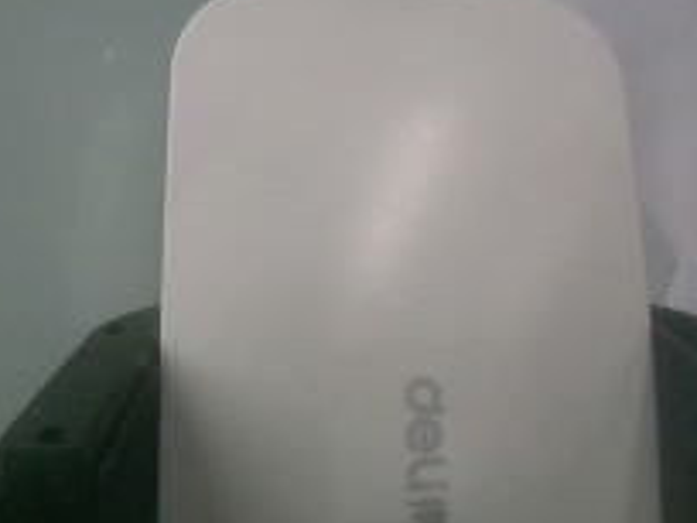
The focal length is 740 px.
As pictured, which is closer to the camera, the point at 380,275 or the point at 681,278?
the point at 380,275

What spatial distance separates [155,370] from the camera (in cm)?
8.0

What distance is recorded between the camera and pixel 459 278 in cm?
8.6

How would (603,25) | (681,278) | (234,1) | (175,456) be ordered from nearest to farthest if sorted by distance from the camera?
(175,456), (234,1), (681,278), (603,25)

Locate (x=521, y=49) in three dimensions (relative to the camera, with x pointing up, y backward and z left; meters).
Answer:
(0.027, -0.099, -0.022)

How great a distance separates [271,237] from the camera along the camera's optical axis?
86 millimetres

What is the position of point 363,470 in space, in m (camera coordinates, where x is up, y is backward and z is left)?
(-0.022, -0.077, -0.002)

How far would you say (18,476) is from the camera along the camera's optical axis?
0.065 meters

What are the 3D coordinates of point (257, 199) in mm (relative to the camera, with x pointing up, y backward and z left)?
(7, -88, 11)

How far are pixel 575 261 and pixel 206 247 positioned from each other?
0.044 metres

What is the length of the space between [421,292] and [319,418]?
19mm

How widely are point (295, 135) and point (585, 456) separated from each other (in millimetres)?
50

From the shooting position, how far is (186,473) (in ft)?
0.255

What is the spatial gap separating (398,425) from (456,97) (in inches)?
1.67

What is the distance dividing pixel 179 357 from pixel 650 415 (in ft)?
0.178

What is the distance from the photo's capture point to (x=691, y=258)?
7.90 inches

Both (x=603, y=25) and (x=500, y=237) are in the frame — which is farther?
(x=603, y=25)

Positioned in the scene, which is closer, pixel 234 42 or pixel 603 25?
pixel 234 42

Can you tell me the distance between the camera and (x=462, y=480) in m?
0.078

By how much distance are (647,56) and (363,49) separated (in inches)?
7.98

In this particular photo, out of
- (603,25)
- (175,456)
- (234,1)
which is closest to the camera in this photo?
(175,456)

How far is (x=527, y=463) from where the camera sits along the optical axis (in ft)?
0.260

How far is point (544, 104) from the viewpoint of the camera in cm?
9.6
